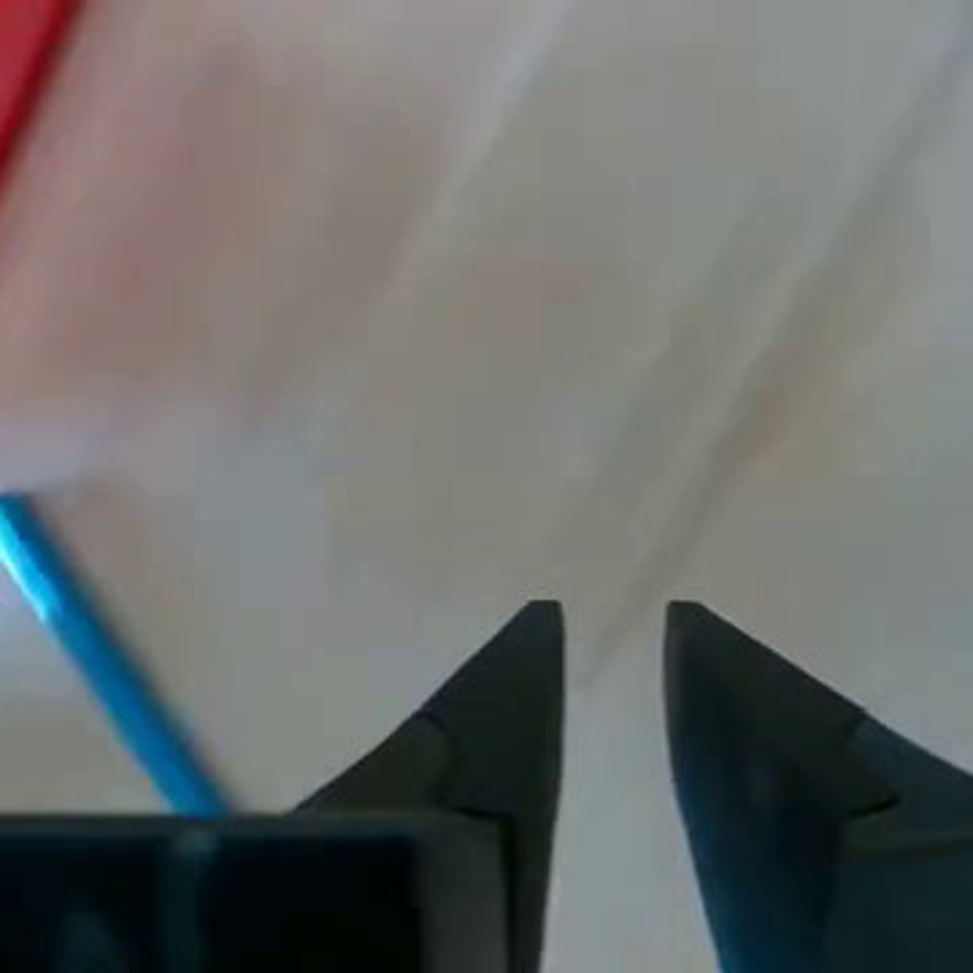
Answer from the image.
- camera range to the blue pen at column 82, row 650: 18.7 cm.
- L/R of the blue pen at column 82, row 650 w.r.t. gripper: Left.
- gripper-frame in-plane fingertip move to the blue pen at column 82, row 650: Left 11.0 cm and down 4.0 cm.
